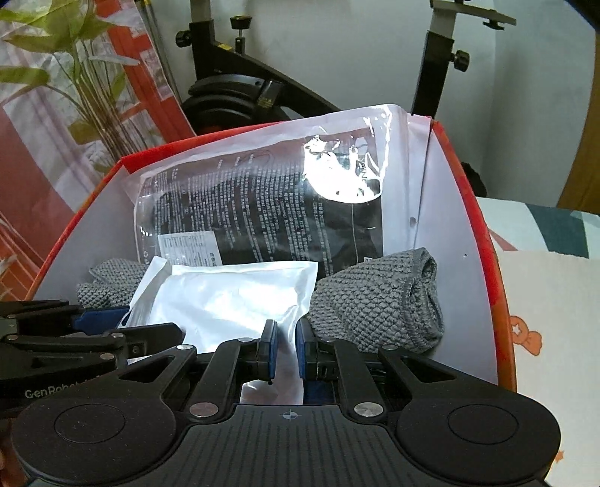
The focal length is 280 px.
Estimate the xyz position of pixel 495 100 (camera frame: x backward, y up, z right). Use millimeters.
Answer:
(-602, 520, 668)

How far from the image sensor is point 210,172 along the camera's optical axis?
0.695 feet

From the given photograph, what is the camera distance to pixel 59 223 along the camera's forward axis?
38.3 centimetres

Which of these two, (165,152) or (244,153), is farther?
(165,152)

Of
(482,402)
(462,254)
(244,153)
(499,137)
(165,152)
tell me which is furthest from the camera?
(499,137)

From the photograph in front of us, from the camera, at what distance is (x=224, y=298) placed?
6.93 inches

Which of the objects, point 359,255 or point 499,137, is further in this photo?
point 499,137

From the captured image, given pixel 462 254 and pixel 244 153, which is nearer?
pixel 462 254

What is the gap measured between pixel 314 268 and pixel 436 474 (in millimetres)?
155

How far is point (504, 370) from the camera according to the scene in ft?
0.223

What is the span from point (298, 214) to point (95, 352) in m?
0.145

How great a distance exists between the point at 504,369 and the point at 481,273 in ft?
0.138

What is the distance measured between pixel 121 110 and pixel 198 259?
0.474m

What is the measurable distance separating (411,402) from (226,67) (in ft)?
2.568

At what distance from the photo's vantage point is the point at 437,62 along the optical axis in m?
0.430

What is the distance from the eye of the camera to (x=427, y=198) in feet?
0.546

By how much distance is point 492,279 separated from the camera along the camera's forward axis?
8.8cm

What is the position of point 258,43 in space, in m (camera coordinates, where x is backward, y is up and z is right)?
(-0.726, 0.730, -0.100)

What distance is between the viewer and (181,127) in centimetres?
61.7

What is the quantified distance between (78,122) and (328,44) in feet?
2.408

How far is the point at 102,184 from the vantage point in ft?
0.744

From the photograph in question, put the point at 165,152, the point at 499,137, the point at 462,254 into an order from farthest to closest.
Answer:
the point at 499,137
the point at 165,152
the point at 462,254

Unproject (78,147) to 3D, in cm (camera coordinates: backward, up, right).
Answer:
(-38.7, 21.5, -39.5)
